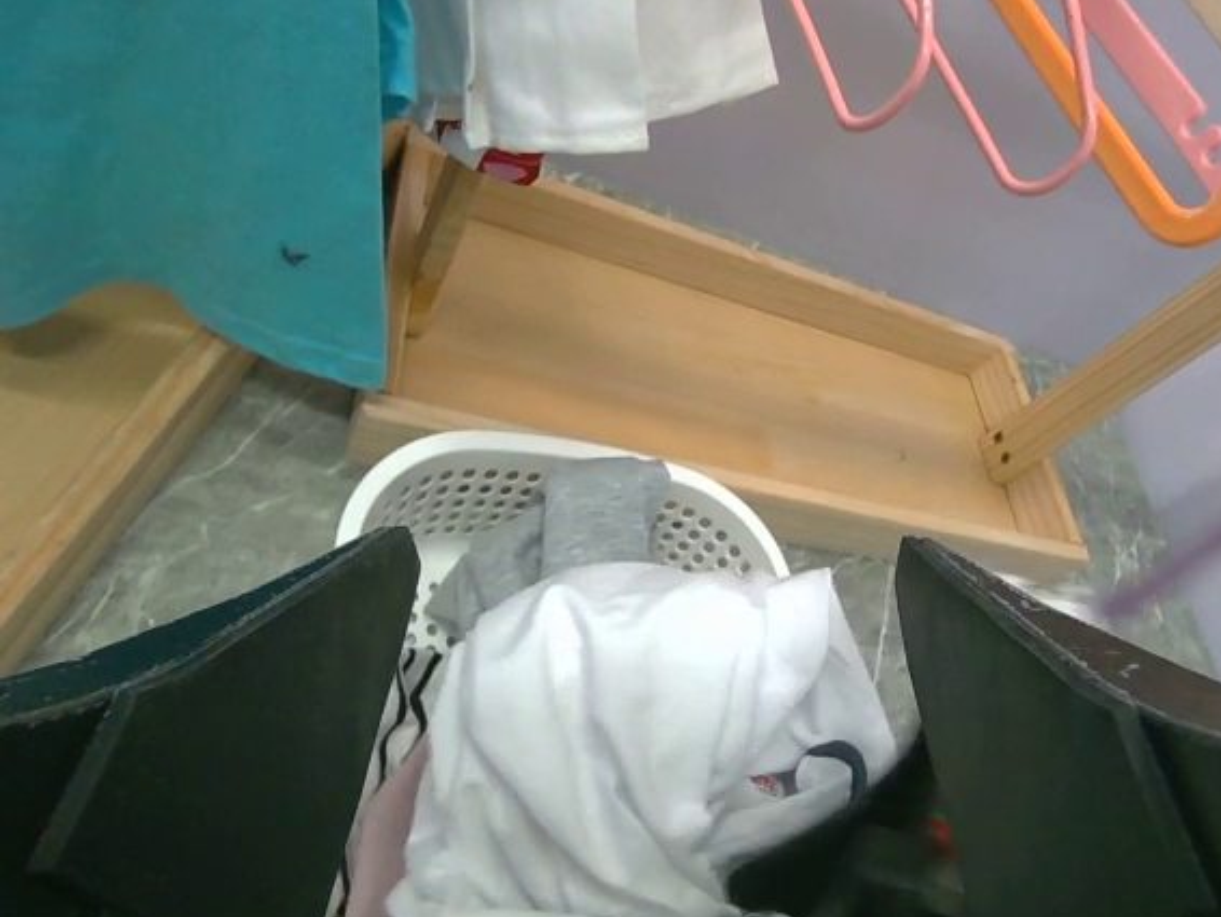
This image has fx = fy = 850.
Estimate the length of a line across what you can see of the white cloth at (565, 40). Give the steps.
Physical size ≈ 12.9 cm
Opposite edges: (417, 40), (769, 40)
Size in pixels = 769 - 417 = 352 px
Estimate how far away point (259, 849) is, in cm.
9.7
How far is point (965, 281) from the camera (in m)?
0.85
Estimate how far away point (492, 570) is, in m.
0.39
